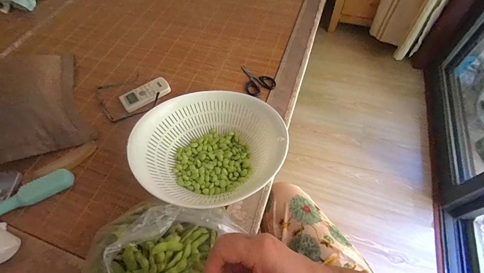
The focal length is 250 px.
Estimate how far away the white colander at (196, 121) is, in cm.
49.7
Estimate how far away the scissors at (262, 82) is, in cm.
66.7
